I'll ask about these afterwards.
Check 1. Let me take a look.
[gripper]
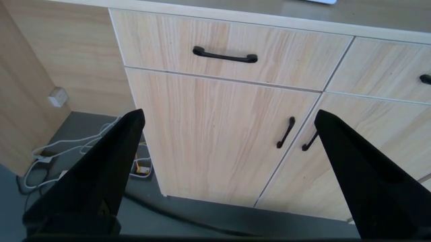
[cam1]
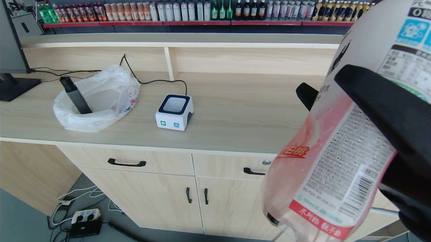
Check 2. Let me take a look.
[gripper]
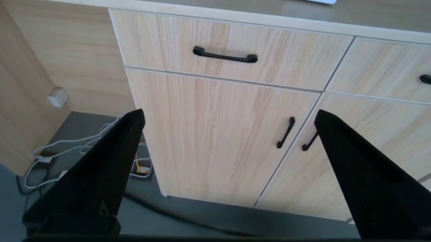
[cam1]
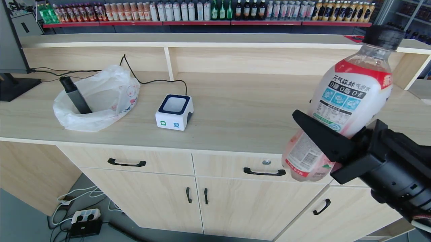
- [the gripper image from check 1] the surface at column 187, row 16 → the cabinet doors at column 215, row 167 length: 0.540 m
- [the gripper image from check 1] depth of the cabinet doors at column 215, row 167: 0.818 m
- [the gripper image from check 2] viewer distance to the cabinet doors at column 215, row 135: 0.669 m
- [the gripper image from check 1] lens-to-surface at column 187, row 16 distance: 0.407 m
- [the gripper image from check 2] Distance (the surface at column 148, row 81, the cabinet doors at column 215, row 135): 0.246 m
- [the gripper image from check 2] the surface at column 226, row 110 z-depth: 0.582 m
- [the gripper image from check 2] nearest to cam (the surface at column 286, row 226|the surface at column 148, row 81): the surface at column 148, row 81
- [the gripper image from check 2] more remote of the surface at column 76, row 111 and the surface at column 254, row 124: the surface at column 76, row 111
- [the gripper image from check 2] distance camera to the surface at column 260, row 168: 0.785 m
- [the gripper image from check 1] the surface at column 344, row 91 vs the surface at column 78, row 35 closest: the surface at column 344, row 91
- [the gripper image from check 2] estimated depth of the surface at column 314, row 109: 0.541 m
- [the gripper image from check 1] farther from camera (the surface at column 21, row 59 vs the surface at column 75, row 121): the surface at column 75, row 121
